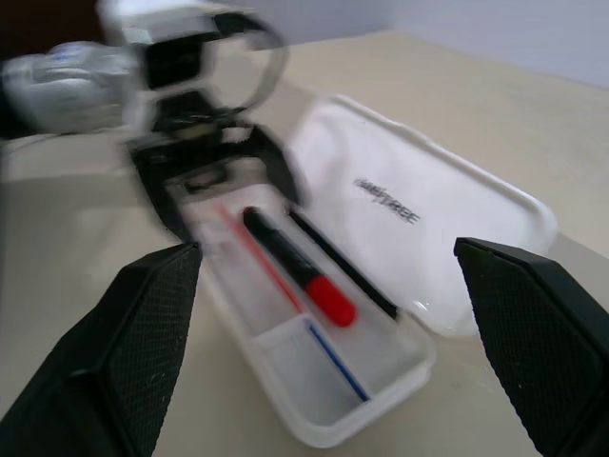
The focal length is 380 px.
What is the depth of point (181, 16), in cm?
20.0
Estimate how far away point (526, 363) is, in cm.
7.1
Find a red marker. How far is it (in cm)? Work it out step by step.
Location: (326, 295)
Opposite edges: (289, 273), (308, 257)
Apparent size = √((308 - 289)² + (273 - 257)²) = 25 px
Physical size ≈ 1.7 cm
Depth = focal length · physical size / apparent size = 380 · 1.7 / 25 = 25.8 cm
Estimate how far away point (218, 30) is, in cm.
20.5
